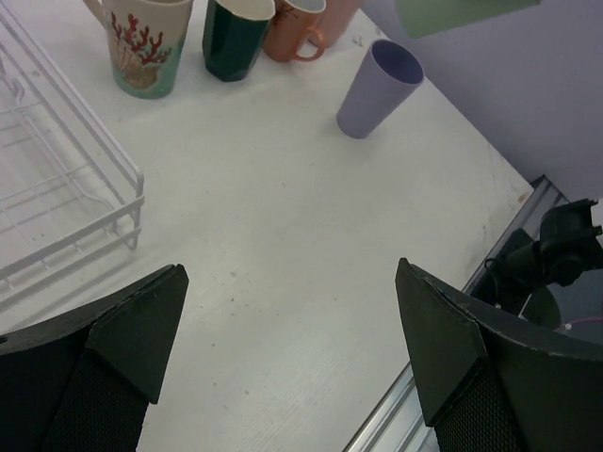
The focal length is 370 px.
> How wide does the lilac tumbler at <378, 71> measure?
around 7.4 cm
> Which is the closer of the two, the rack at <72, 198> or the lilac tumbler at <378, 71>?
the rack
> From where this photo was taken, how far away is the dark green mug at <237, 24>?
around 44.2 cm
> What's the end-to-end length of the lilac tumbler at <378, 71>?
around 14.0 cm
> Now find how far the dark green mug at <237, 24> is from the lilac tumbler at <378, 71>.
around 18.4 cm
